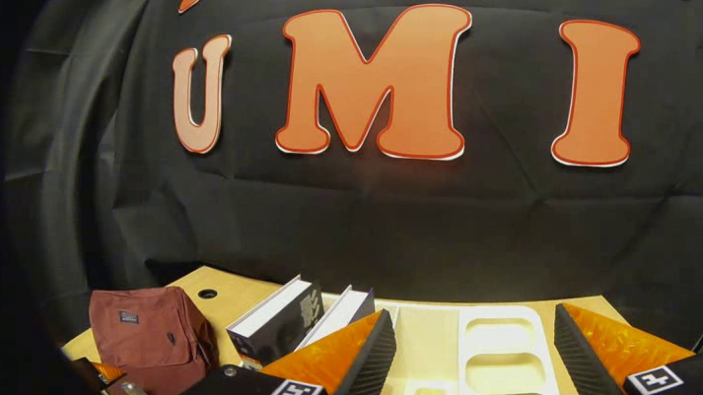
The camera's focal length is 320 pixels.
Tell me how far into the scene the point seen at [509, 392] sits, measured from the camera. Give it in meters. 0.219 m
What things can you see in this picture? There's a small backpack, two book-like objects, a pale tray with compartments and a gripper at a wooden table, with big letters on a dark cloth behind.
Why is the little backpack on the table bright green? It isn't green; the backpack is a reddish-brown maroon.
Distance of the surface at [273, 210] from camera < 1.1 m? Answer yes or no. yes
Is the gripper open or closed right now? It's open.
Work out how far the surface at [581, 61] is from the camera's viewpoint. Give it in meters. 0.355 m
